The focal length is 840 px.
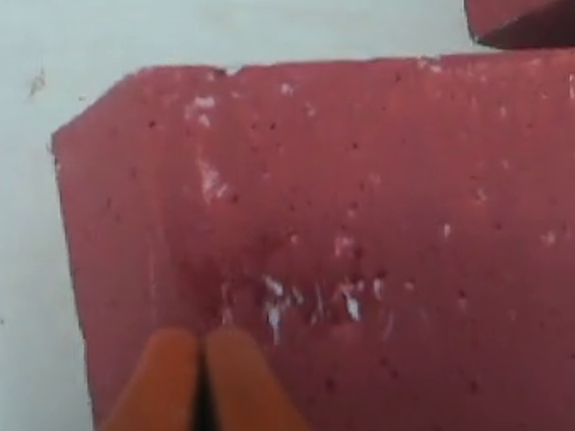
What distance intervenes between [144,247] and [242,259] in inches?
0.78

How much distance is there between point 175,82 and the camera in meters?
0.138

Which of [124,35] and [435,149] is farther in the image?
[124,35]

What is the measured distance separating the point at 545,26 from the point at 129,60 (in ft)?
0.414

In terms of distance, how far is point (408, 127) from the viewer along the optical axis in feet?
0.521

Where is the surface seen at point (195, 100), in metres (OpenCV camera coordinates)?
(-0.015, -0.019, 0.137)

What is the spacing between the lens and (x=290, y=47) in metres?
0.224

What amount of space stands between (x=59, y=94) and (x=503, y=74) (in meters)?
0.096

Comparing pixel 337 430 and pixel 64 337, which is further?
pixel 64 337

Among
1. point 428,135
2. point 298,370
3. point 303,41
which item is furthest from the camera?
point 303,41

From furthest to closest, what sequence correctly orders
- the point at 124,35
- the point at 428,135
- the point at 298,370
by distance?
1. the point at 124,35
2. the point at 428,135
3. the point at 298,370

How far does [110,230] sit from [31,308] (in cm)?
3.2

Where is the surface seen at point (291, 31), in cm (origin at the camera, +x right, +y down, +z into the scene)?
(0.1, -4.9, 22.6)

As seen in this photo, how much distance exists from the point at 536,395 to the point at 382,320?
3.6 cm

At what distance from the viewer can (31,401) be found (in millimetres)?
173

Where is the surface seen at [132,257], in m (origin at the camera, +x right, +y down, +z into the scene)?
(-0.028, 0.008, 0.149)

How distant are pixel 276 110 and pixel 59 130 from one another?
0.058 meters

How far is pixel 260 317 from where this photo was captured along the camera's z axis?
134 millimetres

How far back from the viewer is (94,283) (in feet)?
0.555

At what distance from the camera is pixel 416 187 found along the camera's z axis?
0.514ft

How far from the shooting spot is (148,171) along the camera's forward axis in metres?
0.139

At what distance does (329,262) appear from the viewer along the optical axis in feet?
0.470
